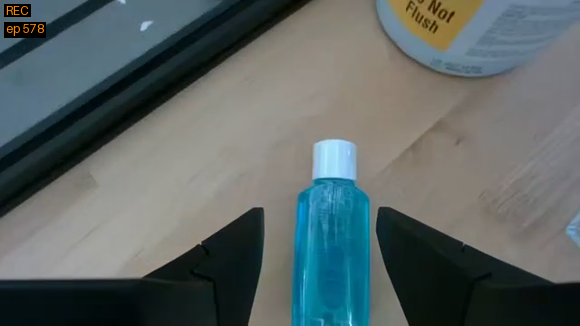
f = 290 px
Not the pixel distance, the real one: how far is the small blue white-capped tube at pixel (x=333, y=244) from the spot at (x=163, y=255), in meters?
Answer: about 0.086 m
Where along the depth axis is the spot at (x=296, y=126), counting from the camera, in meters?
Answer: about 0.165 m
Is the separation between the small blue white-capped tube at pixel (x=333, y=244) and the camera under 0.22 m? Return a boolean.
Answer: true
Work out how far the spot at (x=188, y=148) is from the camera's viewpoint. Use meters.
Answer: about 0.162 m
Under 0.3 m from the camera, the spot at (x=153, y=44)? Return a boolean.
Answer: true
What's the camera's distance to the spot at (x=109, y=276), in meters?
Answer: about 0.149 m
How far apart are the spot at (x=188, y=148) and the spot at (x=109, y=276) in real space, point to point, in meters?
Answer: about 0.077 m
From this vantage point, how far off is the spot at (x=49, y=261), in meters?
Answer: about 0.147 m
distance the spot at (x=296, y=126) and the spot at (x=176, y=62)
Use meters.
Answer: about 0.075 m
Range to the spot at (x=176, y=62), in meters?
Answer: about 0.160 m
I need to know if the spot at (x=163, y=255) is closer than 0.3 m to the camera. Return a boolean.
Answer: true
